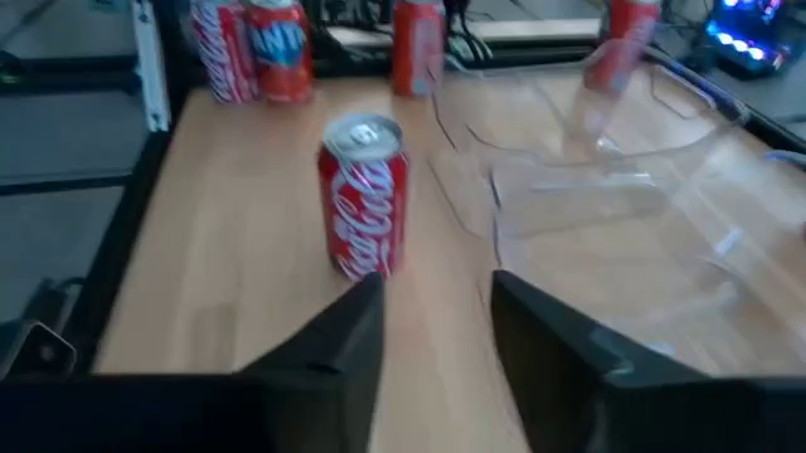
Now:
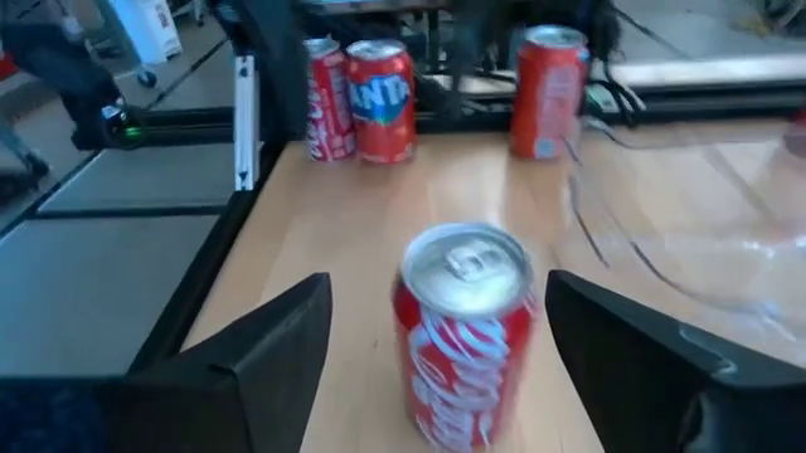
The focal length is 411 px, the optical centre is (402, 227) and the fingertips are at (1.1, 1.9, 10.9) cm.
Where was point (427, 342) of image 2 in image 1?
[343, 183]
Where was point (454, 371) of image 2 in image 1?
[362, 202]
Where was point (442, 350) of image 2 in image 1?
[353, 185]
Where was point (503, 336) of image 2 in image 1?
[389, 174]
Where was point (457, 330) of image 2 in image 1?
[362, 170]
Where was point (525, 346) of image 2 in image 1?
[404, 184]
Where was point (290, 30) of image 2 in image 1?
out of view
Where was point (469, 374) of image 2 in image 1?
[371, 203]
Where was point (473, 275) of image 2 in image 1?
[368, 140]
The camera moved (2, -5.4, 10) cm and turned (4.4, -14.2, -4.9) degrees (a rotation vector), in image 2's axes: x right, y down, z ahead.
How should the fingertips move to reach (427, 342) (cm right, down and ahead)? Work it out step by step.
Match in image 1: (343, 183)
Lens distortion: small
Without the rotation = (343, 183) rotated by (-4.4, 14.2, 4.9) degrees = (448, 214)
Parallax in y = 214 - 342 = -128 px
Pixels from centre = 214 - 227 = -13 px
Depth = (focal length * move down - pixels from centre * move ahead) / parallax = (411 * (-5.4) - (-13) * 10) / (-128) = (-2219.4 - (-130)) / (-128) = -2089.4 / (-128) = 16.3 cm
Right of the camera = (x - centre x) * depth / focal length = (427 - 402) * 16.3 / 411 = 1.0 cm
Down from the camera = (y - centre y) * depth / focal length = (342 - 227) * 16.3 / 411 = 4.6 cm
From the fingertips = (right, down, depth) - fingertips = (1.0, 4.6, 16.3) - (1.1, 1.9, 10.9) = (-0.1, 2.7, 5.4) cm
Would the fingertips close on that exact spot? no
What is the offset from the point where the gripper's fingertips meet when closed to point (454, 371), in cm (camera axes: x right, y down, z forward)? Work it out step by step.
Match in image 1: (362, 202)
Lens distortion: small
Without the rotation = (362, 202) rotated by (-4.4, 14.2, 4.9) degrees = (465, 235)
Parallax in y = 235 - 371 = -136 px
Pixels from centre = 235 - 227 = 8 px
Depth = (focal length * move down - pixels from centre * move ahead) / parallax = (411 * (-5.4) - 8 * 10) / (-136) = (-2219.4 - 80) / (-136) = -2299.4 / (-136) = 16.9 cm
Right of the camera = (x - centre x) * depth / focal length = (454 - 402) * 16.9 / 411 = 2.1 cm
Down from the camera = (y - centre y) * depth / focal length = (371 - 227) * 16.9 / 411 = 5.9 cm
From the fingertips = (right, down, depth) - fingertips = (2.1, 5.9, 16.9) - (1.1, 1.9, 10.9) = (1.0, 4.0, 6.0) cm
Would the fingertips close on that exact spot? no
